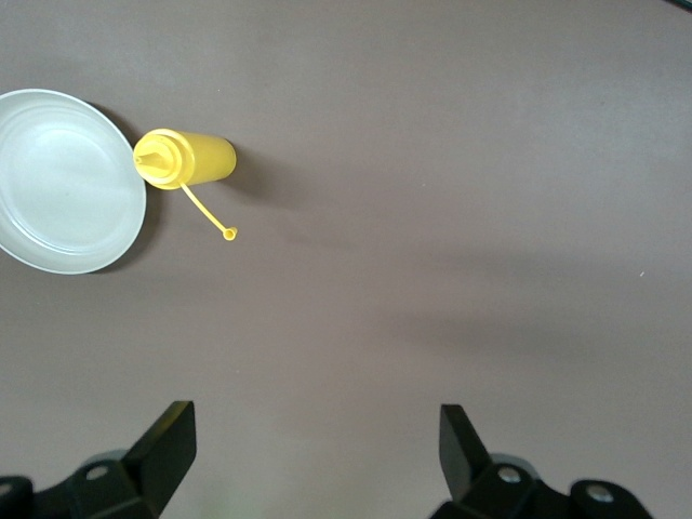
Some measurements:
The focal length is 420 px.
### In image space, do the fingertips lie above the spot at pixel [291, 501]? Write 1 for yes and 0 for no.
1

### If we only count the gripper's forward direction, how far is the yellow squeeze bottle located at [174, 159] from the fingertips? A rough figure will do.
7 in

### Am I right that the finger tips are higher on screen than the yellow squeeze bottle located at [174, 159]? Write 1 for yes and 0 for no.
0

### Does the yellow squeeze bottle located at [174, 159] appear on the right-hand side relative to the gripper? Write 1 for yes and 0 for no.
0

